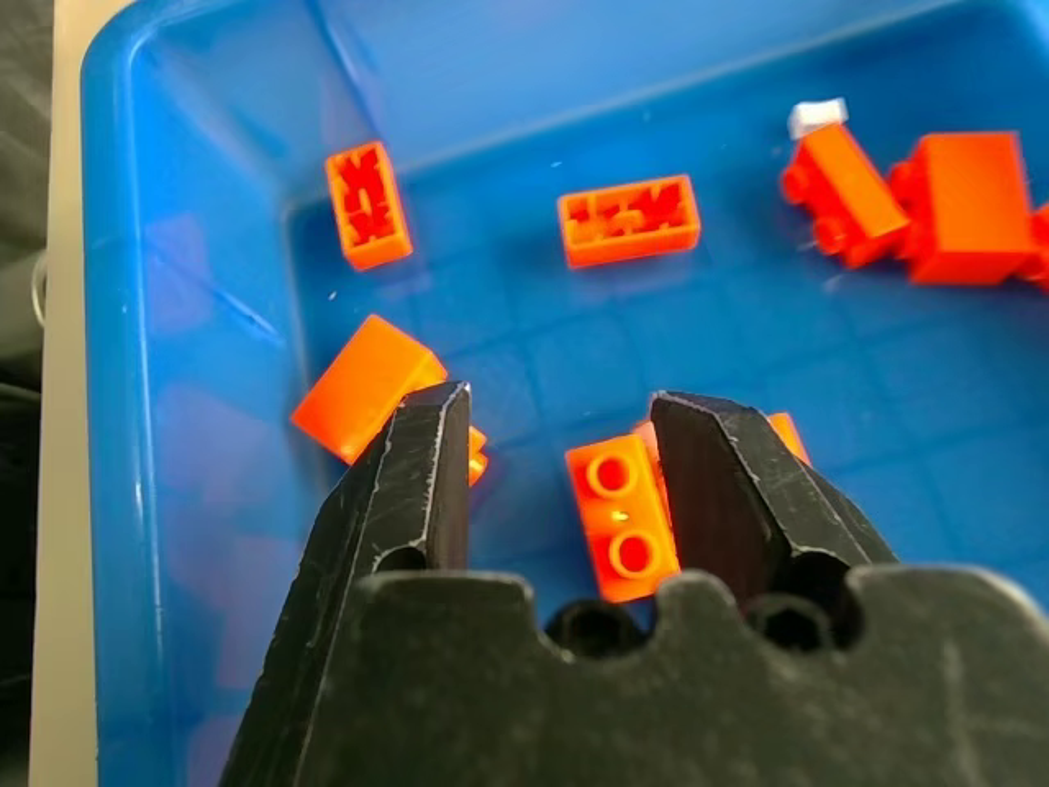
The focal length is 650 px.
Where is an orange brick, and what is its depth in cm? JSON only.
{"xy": [620, 509], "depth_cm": 13.8}
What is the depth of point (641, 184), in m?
0.17
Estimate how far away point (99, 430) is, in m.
0.11
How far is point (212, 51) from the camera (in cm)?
15.2
